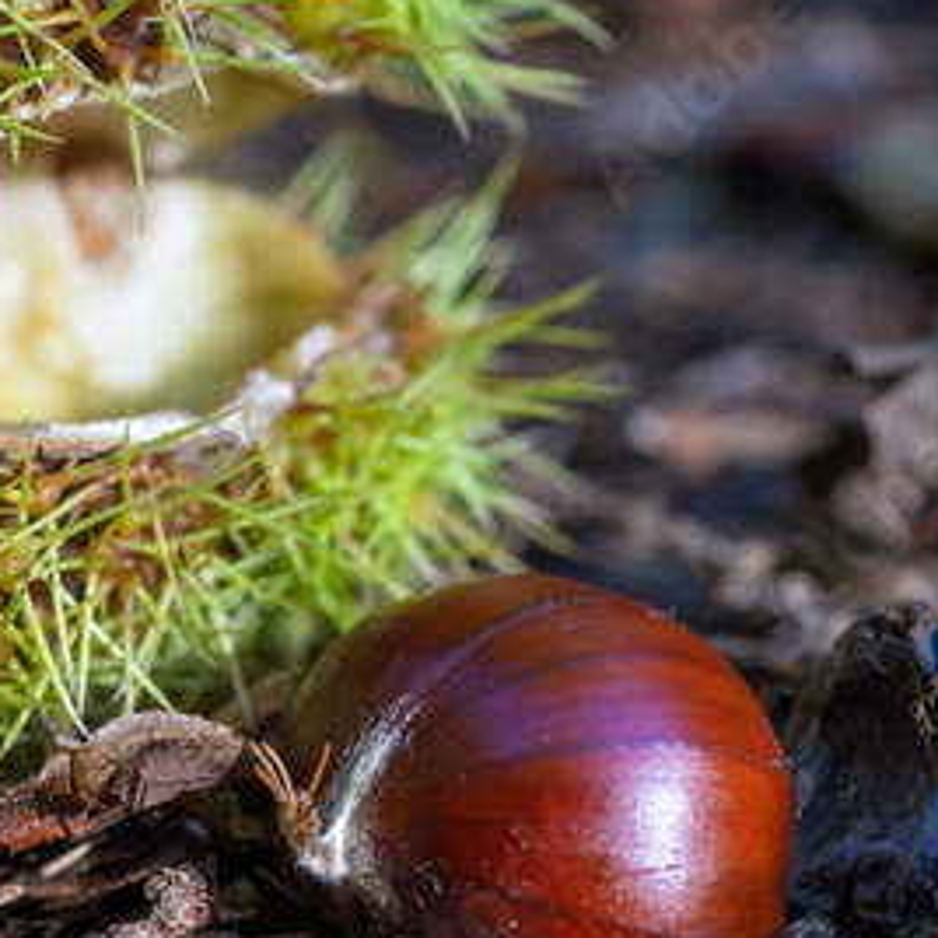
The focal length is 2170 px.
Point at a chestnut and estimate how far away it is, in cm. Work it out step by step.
Location: (547, 792)
Endpoints: (295, 701), (785, 876)
Apparent span = sqrt((785 - 295)^2 + (876 - 701)^2) = 520 px
Physical span ≈ 2.8 cm
Distance = focal length * physical span / apparent span = 2170 * 2.8 / 520 = 11.7 cm
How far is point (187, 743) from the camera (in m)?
0.127
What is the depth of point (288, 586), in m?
0.148
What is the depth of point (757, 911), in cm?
11.8
